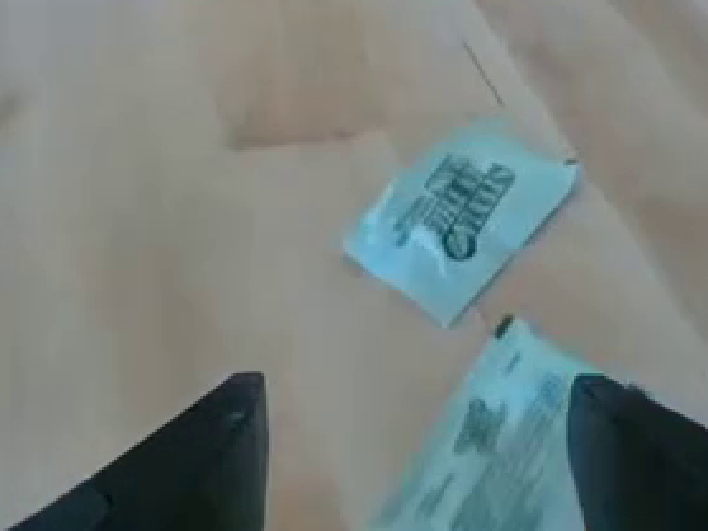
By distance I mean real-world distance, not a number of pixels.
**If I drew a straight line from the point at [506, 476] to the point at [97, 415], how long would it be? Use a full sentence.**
The point at [97, 415] lies at a distance from the point at [506, 476] of about 8.1 centimeters.

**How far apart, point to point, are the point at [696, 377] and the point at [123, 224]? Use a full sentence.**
The estimated distance from the point at [123, 224] to the point at [696, 377] is 13.4 centimeters.

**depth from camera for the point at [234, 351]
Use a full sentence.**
Seen from the camera, the point at [234, 351] lies at a depth of 17.4 centimeters.

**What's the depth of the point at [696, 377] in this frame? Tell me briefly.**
The scene depth at the point at [696, 377] is 17.8 centimeters.

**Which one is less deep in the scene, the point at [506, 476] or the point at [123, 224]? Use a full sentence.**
Looking at the point at [506, 476] and the point at [123, 224], what sits nearer the lens is the point at [506, 476].

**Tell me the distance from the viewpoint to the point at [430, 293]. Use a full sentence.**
The photo places the point at [430, 293] at a depth of 18.6 centimeters.

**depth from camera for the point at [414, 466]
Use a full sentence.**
From the lens, the point at [414, 466] is about 16.0 centimeters away.

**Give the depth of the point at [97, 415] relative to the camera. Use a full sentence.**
Seen from the camera, the point at [97, 415] lies at a depth of 16.3 centimeters.

